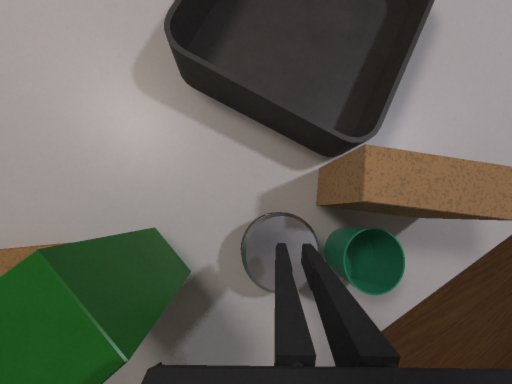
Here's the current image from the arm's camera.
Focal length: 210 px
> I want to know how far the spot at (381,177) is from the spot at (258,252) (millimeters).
133 mm
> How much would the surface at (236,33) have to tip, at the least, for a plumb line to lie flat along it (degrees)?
90 deg
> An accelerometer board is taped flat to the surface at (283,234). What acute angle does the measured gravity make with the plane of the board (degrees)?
90 deg
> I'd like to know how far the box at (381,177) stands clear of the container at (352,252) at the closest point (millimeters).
19 mm
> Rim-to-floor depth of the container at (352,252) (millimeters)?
45 mm
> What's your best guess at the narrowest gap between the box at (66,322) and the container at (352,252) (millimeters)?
157 mm
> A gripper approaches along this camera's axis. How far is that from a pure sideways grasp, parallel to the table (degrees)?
82 deg
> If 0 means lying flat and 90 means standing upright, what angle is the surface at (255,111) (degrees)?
90 deg
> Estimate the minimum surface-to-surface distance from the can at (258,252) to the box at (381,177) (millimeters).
30 mm
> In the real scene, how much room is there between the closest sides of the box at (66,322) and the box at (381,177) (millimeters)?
168 mm
